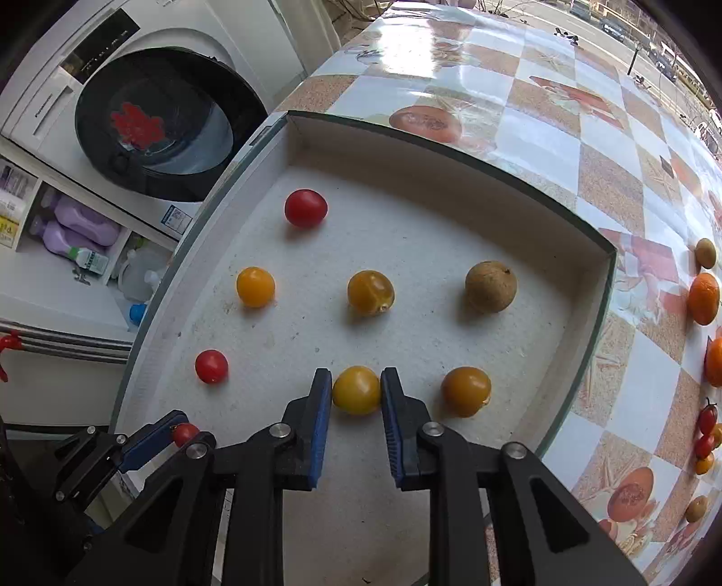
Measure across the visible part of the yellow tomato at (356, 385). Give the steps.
True span: about 2.2 cm
Endpoints: (356, 365), (356, 415)
Span in pixels = 415 - 365 = 50 px
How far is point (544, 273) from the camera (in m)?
0.122
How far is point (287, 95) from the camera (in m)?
0.971
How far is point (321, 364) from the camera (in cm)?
13.8
